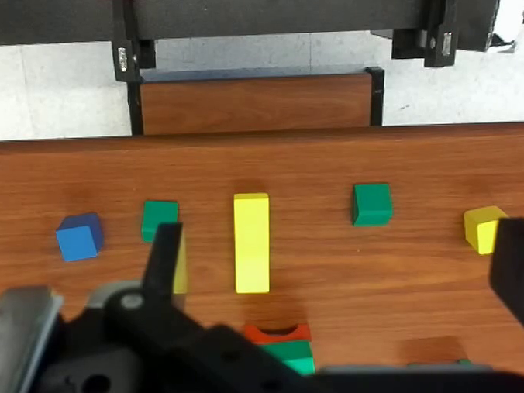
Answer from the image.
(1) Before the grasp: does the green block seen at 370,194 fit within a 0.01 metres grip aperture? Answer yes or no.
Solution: no
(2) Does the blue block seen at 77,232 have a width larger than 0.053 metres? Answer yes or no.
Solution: no
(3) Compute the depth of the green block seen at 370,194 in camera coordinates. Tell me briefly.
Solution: I'd say 0.486 metres.
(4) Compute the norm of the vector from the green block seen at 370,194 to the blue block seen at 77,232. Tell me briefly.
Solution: Estimated: 0.249 metres.
